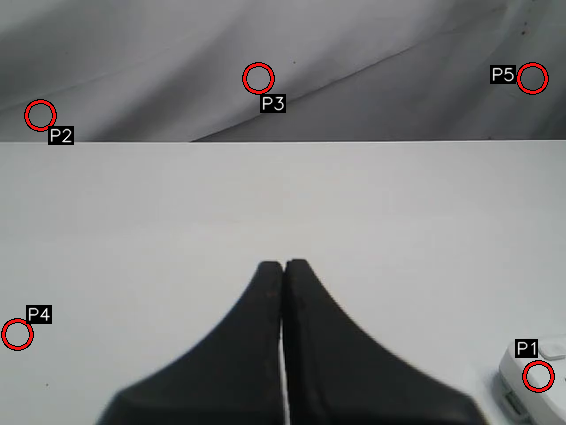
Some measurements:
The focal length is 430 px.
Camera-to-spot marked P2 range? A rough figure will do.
~863 mm

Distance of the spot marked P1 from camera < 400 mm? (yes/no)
yes

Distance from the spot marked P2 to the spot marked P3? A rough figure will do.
~437 mm

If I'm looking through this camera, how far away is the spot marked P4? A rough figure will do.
~352 mm

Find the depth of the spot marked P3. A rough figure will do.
~906 mm

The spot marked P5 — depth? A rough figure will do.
~1025 mm

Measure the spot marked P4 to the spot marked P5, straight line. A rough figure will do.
~1110 mm

